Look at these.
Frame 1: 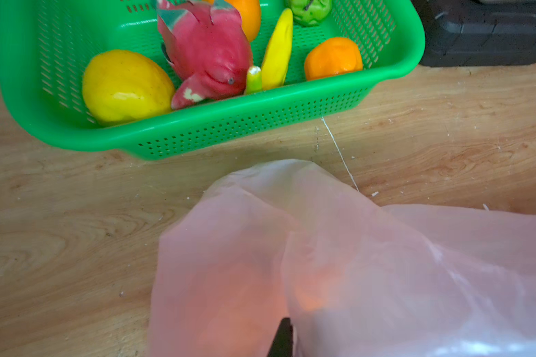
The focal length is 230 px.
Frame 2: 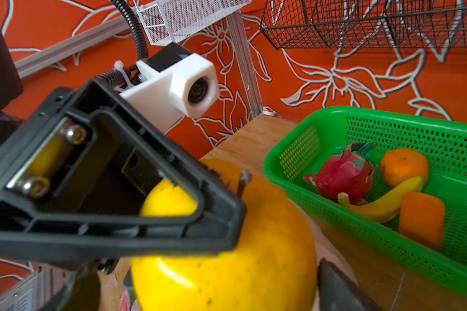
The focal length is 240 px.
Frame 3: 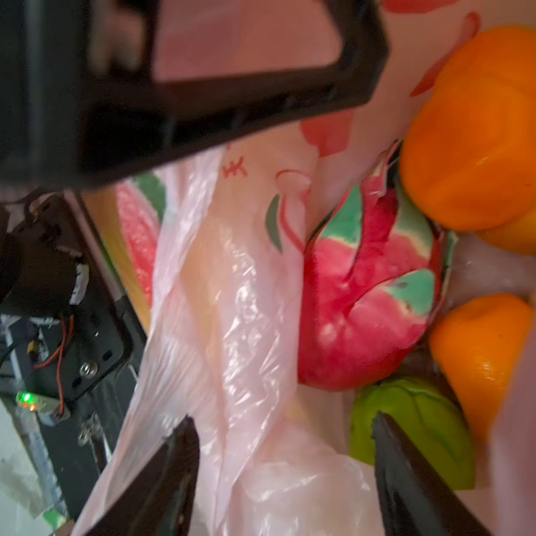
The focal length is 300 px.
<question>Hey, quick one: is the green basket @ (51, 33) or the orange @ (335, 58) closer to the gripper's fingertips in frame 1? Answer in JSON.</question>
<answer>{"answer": "orange"}</answer>
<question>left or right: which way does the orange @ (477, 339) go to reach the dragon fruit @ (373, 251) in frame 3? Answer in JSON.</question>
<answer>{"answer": "left"}</answer>
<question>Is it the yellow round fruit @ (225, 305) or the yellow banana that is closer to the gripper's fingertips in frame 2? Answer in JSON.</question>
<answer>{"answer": "yellow round fruit"}</answer>
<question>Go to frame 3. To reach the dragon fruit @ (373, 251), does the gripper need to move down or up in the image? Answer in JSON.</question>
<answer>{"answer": "up"}</answer>
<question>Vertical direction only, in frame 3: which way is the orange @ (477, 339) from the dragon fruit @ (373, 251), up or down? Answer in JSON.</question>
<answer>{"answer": "down"}</answer>
